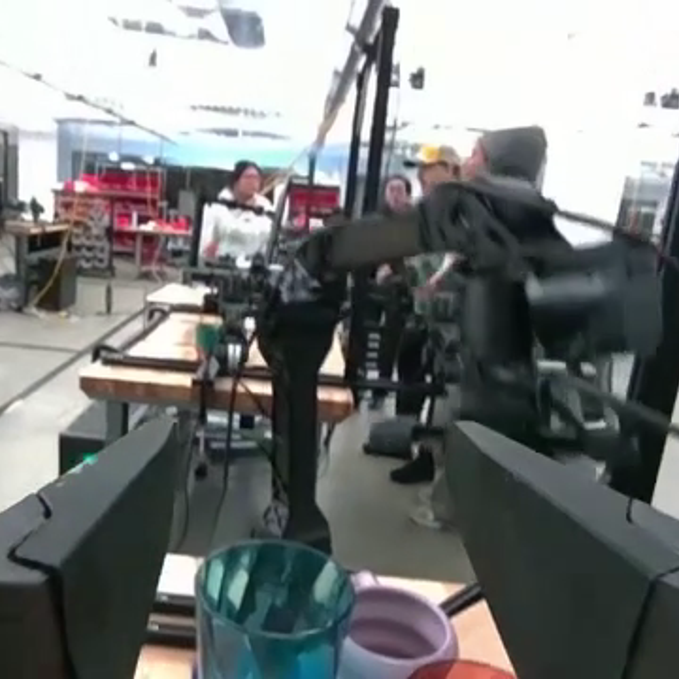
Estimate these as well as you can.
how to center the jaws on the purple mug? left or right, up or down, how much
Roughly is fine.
right: 79mm, then down: 273mm
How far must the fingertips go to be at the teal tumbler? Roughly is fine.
about 306mm
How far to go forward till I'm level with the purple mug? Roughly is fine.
about 222mm
